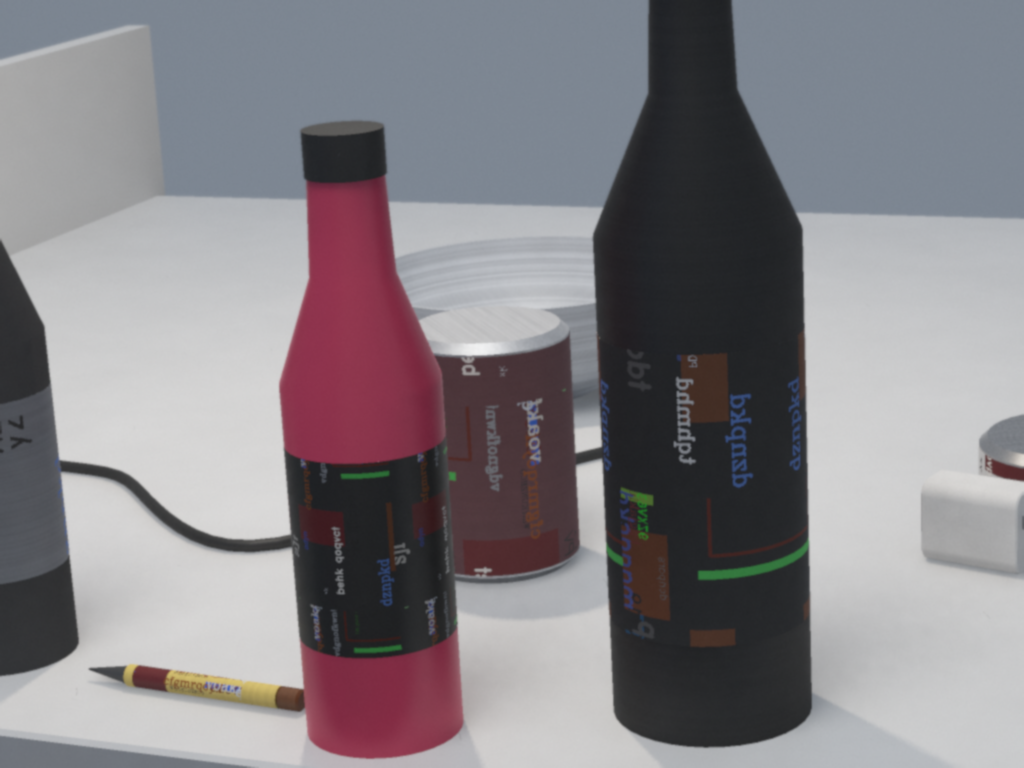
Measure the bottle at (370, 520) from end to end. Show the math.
Real span ≈ 23.5 cm
Opposite edges: (340, 121), (389, 757)
Span in pixels = √((389 − 340)² + (757 − 121)²) = 638 px
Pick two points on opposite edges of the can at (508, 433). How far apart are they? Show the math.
Real span ≈ 12.4 cm
Opposite edges: (491, 306), (529, 579)
Span in pixels = √((529 − 491)² + (579 − 306)²) = 276 px
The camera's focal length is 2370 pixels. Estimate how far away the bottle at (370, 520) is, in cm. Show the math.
Distance = focal length × real span / span in pixels = 2370 × 23.5 / 638 = 87.3 cm
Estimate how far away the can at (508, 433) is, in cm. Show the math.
Distance = focal length × real span / span in pixels = 2370 × 12.4 / 276 = 106.5 cm
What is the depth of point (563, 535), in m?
1.06
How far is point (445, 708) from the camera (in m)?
0.89
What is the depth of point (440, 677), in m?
0.88
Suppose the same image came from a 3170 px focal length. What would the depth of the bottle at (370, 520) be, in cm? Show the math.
Distance = focal length × real span / span in pixels = 3170 × 23.5 / 638 = 116.8 cm
